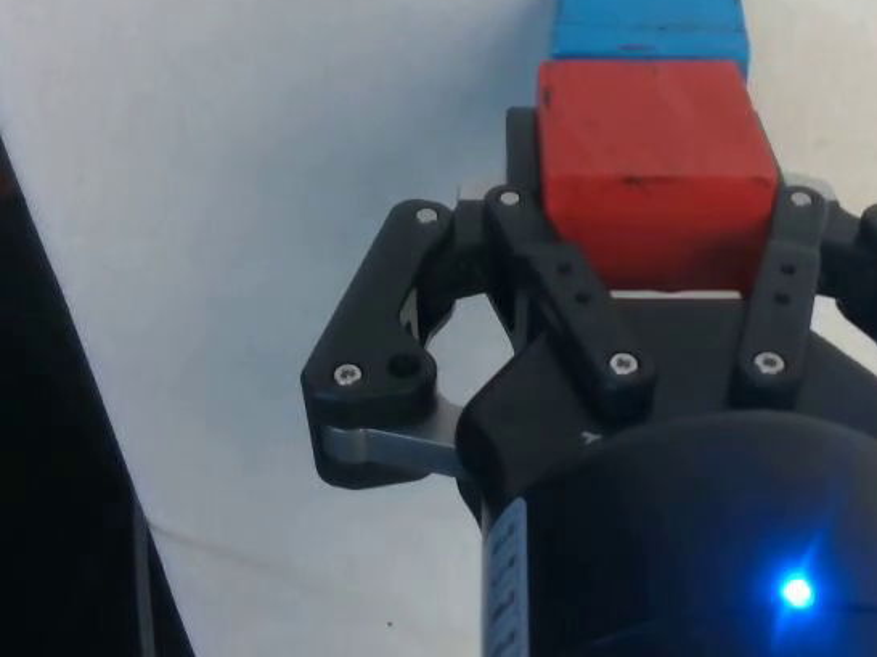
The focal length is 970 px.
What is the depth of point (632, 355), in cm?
13.9
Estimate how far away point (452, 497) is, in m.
0.461
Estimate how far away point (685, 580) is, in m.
0.103
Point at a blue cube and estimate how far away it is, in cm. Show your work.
Position in the image: (619, 13)
Opposite edges: (558, 5), (743, 22)
Size in the image = √((743 − 558)² + (22 − 5)²) = 186 px
Real size ≈ 4.8 cm
Distance from the camera = focal length × real size / size in the image = 970 × 4.8 / 186 = 25.0 cm
